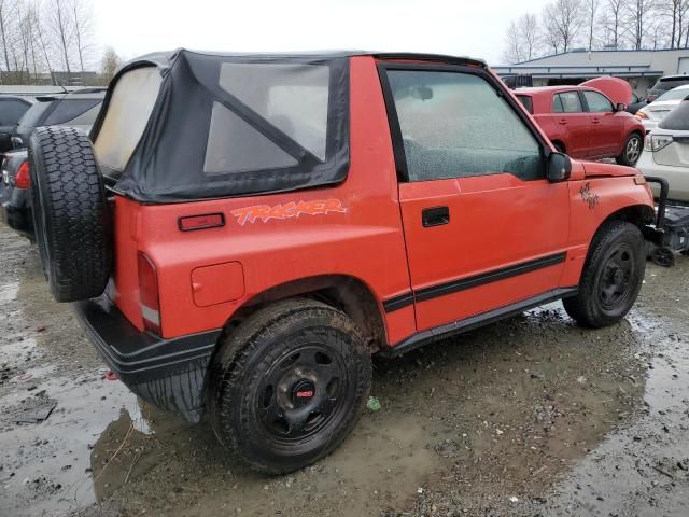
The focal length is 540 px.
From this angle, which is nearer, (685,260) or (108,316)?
(108,316)

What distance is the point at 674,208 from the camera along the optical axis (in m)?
5.34

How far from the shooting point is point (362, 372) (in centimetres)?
263

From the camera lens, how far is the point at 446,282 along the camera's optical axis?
9.48 ft

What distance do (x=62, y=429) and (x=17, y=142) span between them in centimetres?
699

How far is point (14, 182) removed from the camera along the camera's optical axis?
4809 mm

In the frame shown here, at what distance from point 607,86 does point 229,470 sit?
19842 millimetres

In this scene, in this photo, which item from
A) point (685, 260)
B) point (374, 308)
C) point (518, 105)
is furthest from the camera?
point (685, 260)

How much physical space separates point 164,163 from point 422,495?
5.89 feet

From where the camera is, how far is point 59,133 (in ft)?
7.42

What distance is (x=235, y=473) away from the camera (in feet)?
8.48

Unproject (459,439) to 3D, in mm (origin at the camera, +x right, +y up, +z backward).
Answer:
(587, -928, -2787)

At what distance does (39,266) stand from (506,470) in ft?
17.9

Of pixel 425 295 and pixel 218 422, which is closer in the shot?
pixel 218 422

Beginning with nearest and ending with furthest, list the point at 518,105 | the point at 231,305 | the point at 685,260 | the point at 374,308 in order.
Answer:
the point at 231,305, the point at 374,308, the point at 518,105, the point at 685,260

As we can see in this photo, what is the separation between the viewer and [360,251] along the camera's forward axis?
8.23 feet

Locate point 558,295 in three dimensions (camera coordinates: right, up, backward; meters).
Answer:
(1.39, -0.24, -3.55)

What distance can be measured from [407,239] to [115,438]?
6.08 feet

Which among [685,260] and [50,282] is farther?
[685,260]

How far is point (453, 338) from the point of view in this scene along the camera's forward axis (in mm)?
3924

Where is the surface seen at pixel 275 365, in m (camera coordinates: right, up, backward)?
(-0.30, -0.46, -2.34)

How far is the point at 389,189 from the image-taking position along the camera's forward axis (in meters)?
2.60

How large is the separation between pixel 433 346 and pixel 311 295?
1463 mm
